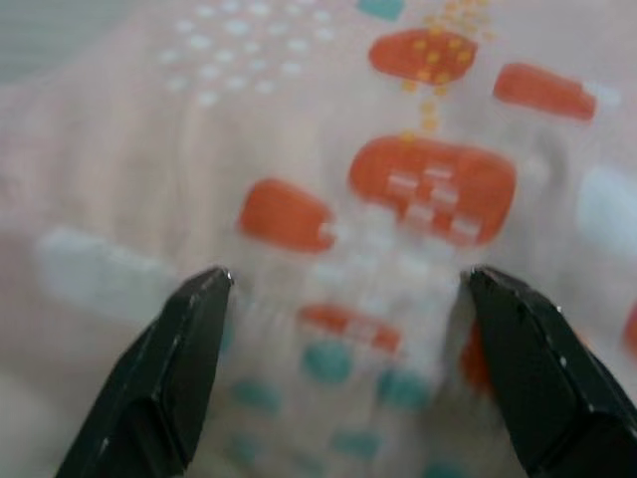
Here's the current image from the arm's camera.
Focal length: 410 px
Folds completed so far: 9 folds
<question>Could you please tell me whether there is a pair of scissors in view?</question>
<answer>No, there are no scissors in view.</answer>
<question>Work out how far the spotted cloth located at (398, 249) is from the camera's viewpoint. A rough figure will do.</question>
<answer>0.11 metres</answer>
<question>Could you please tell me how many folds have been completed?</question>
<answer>9 folds</answer>
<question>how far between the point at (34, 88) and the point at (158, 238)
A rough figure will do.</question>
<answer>0.09 metres</answer>
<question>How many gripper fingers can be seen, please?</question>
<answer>Two gripper fingers</answer>
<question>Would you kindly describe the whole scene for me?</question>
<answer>A pale, pinkish fabric with orange-red patches, teal spots, and small white and yellow dots fills most of the view. Two dark gripper fingers reach in from the lower left and lower right. The image is rather blurry, and a grey-green area shows in the upper left corner.</answer>
